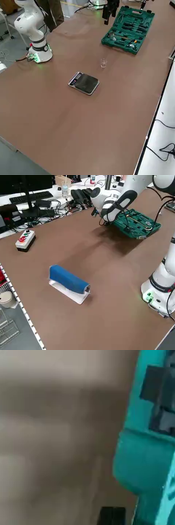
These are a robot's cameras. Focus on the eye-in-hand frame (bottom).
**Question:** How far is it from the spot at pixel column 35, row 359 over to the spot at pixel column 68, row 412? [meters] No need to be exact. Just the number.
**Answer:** 0.05

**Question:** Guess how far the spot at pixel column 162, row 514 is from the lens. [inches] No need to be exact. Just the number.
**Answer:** 6

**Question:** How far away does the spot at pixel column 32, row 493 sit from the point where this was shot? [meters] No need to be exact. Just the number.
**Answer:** 0.26

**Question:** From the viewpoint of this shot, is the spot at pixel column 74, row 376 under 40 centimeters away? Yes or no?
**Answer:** yes

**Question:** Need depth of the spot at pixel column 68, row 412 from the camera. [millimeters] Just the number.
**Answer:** 248

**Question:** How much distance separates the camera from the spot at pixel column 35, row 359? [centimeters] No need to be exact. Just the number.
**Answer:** 22

